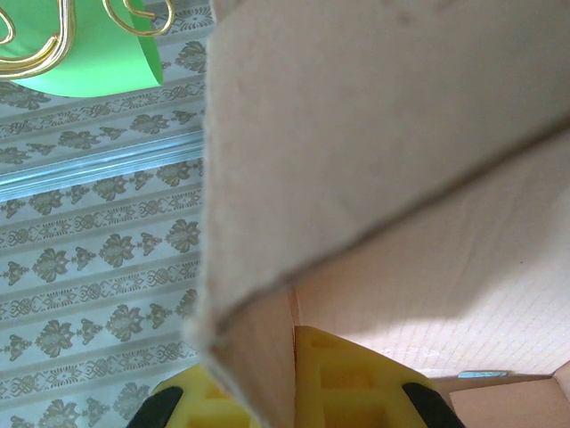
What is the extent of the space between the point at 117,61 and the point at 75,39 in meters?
0.025

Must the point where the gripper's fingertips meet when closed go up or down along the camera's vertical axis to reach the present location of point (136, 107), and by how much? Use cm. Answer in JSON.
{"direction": "up", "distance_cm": 21.7}

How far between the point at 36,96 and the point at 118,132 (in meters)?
0.150

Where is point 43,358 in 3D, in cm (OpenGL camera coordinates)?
(-45.8, -27.0, -64.4)

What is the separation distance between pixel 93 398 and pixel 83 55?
0.642 metres

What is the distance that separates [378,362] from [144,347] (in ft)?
2.219

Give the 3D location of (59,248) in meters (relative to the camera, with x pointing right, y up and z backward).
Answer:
(-0.459, -0.070, -0.692)

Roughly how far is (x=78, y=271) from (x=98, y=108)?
324 mm

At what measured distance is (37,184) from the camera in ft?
2.317

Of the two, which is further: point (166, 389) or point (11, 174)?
point (11, 174)

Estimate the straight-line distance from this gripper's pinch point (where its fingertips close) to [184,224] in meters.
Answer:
0.639

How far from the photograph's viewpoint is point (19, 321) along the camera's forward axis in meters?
0.661

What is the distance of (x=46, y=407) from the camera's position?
62.2 centimetres

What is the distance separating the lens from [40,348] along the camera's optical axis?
648 millimetres

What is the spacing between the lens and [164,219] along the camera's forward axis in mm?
701

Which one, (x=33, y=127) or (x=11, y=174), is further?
(x=11, y=174)

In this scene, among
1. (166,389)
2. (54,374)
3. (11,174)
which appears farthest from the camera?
(11,174)

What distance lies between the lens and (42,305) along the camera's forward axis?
2.188ft

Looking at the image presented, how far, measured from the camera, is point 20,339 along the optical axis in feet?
2.142

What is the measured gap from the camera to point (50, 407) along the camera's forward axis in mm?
623

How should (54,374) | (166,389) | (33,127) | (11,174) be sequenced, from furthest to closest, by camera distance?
(11,174) > (54,374) > (33,127) > (166,389)

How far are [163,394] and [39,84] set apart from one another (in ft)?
0.787

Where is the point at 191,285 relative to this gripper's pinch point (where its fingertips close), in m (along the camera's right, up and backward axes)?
(-0.186, -0.103, -0.576)

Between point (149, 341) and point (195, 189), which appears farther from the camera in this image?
point (195, 189)

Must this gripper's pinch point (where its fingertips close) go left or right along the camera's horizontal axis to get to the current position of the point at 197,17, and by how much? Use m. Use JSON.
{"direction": "left", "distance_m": 0.118}

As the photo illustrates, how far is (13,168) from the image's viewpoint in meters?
0.678

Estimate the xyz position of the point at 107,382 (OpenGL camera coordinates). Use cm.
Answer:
(-33.1, -30.8, -63.1)
